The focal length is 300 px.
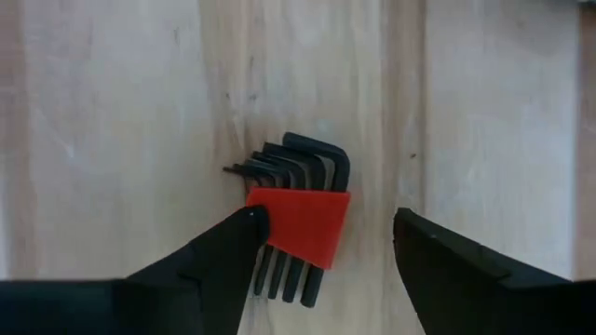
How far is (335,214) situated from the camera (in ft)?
0.333

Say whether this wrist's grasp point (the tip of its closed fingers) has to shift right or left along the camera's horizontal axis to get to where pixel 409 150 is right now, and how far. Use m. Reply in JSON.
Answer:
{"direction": "right", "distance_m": 0.032}

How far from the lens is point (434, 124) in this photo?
11.8 cm

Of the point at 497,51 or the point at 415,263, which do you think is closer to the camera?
the point at 415,263

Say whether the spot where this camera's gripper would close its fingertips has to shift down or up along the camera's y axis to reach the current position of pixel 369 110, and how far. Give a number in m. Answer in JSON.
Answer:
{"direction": "up", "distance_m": 0.042}

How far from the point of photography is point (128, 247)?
0.104 metres

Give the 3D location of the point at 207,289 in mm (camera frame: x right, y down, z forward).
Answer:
(-19, 24, 61)

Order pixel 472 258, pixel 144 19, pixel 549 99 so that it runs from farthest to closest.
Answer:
pixel 549 99 > pixel 144 19 > pixel 472 258

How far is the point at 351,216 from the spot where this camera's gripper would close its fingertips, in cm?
1.1

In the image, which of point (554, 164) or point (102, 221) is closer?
point (102, 221)

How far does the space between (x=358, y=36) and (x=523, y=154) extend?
0.085 metres

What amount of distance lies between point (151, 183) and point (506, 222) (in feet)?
0.465

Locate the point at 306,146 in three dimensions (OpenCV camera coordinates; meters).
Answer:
(0.002, -0.009, 0.108)

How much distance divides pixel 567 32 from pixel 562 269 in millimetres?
102

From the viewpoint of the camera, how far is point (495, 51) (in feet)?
0.395

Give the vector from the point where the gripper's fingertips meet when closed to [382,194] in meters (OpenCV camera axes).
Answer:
(0.022, -0.010, 0.007)

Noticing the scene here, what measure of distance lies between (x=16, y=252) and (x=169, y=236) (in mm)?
48

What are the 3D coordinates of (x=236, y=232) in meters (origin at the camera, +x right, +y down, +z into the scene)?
(-0.017, 0.016, 0.080)

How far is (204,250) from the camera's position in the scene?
69mm

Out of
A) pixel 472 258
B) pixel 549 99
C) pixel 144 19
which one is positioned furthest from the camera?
pixel 549 99

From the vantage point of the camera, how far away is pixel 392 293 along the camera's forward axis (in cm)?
12.1

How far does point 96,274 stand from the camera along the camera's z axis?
103 millimetres

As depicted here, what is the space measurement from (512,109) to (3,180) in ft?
0.617

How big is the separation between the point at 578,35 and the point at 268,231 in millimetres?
152

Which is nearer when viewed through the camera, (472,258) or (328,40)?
(472,258)

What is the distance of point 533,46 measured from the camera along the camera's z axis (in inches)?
4.84

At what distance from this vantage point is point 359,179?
115 mm
